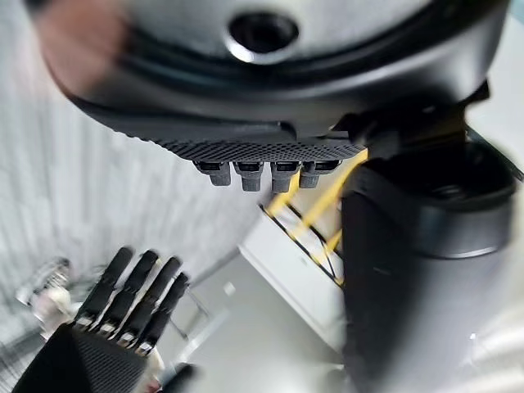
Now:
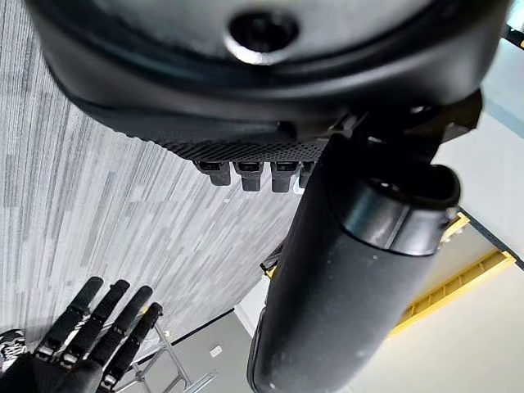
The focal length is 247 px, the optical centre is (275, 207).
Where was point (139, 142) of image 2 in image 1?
hidden
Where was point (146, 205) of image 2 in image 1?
[133, 155]
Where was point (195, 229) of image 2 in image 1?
[188, 176]
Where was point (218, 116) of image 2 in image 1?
on the gripper
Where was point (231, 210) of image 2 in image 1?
hidden
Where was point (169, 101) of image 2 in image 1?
on the gripper
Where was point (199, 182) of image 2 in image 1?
hidden
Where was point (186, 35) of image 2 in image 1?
on the gripper
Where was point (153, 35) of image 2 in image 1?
on the gripper
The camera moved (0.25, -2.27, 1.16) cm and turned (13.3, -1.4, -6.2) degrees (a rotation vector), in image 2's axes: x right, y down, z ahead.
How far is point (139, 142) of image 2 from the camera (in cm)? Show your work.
Match in image 1: hidden, so can't triangulate
Depth by eye ≈ 76.6 cm
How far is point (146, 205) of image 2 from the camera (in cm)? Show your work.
Match in image 1: (133, 155)
Lens distortion: small
Corrected for the turn = (133, 155) rotated by (-13.3, 1.4, 6.2) degrees = (148, 199)
Shift in y = 199 − 205 = -6 px, too small to triangulate
Depth by eye ≈ 97.7 cm
